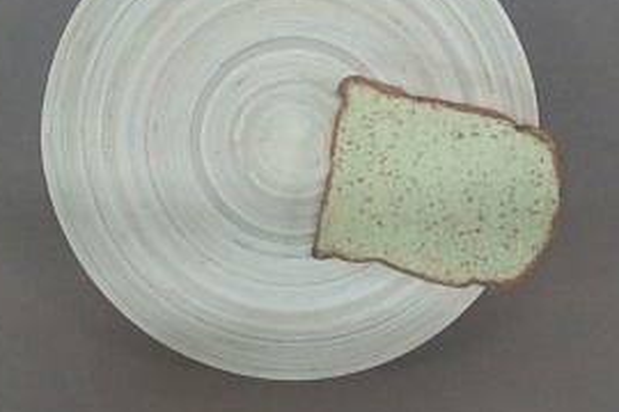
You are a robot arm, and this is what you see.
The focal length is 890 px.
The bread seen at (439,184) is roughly 5.5 inches across.
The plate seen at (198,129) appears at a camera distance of 22.1 inches.
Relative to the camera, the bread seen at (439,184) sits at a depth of 21.1 inches.
